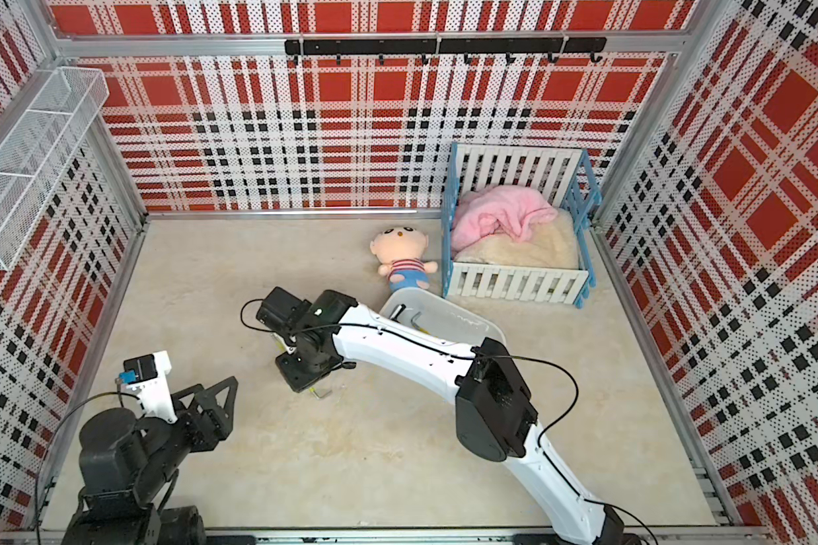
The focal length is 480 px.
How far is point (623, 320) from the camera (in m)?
1.04
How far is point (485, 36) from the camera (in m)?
0.92
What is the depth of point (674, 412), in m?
0.94
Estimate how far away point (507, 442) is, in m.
0.56
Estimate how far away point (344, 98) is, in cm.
103.9
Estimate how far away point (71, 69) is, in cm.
93.0
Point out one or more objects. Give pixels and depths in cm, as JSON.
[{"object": "cream fluffy blanket", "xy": [554, 245], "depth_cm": 105.9}, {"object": "blue white toy crib", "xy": [517, 220], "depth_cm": 101.5}, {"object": "pink fleece blanket", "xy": [482, 209], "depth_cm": 101.9}, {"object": "plush doll pink head", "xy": [399, 250], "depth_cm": 106.8}]
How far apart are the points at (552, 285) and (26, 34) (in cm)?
110.8
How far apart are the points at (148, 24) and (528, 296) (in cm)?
92.9
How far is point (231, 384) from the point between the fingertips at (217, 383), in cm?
4.0
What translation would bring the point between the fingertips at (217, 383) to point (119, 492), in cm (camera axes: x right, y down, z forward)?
-4.4, 6.0, -20.7
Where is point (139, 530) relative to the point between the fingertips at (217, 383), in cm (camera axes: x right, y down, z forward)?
-2.1, 9.5, -21.5
